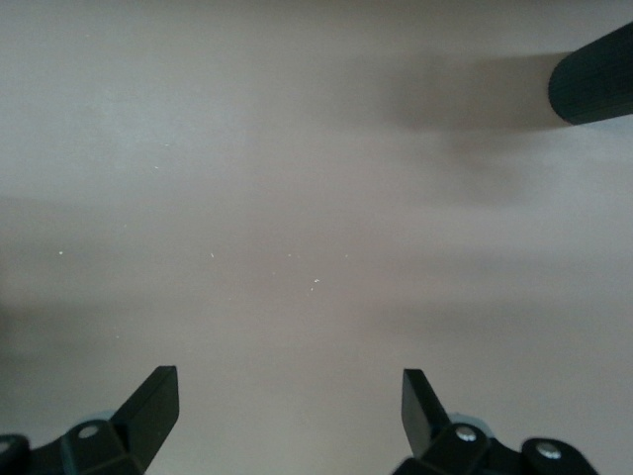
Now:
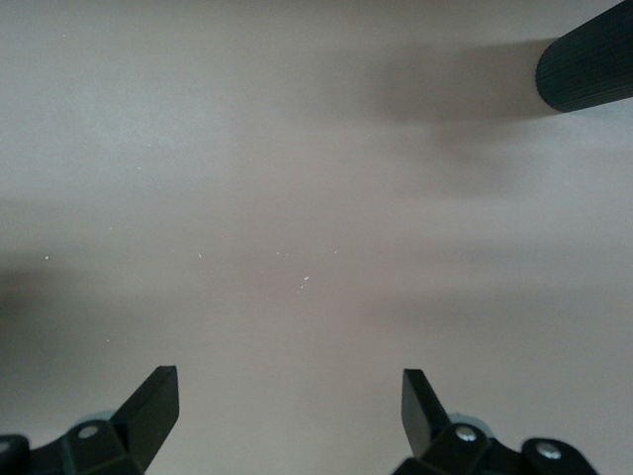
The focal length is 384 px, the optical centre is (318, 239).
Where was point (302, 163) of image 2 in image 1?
[315, 167]
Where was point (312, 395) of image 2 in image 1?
[317, 397]
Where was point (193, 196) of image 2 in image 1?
[207, 196]
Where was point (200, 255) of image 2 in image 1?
[212, 255]
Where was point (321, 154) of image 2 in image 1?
[335, 159]
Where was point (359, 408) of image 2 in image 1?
[364, 411]
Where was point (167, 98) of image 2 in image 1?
[186, 99]
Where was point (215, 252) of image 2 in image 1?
[226, 252]
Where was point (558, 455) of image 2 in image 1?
on the gripper
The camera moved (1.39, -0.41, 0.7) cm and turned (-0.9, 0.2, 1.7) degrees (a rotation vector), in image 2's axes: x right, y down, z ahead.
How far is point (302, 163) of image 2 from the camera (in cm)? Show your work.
Match in image 1: (315, 167)
Lens distortion: small
Without the rotation = (315, 167) rotated by (0.9, -0.2, -1.7) degrees = (311, 161)
Parallax in x = 311 - 302 = 9 px, too small to triangulate
Depth ≈ 52.0 cm
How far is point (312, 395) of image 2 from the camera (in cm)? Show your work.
Match in image 1: (317, 397)
Lens distortion: small
Without the rotation = (317, 397) rotated by (0.9, -0.2, -1.7) degrees = (320, 390)
Parallax in x = 320 - 312 = 8 px, too small to triangulate
Depth ≈ 58.3 cm
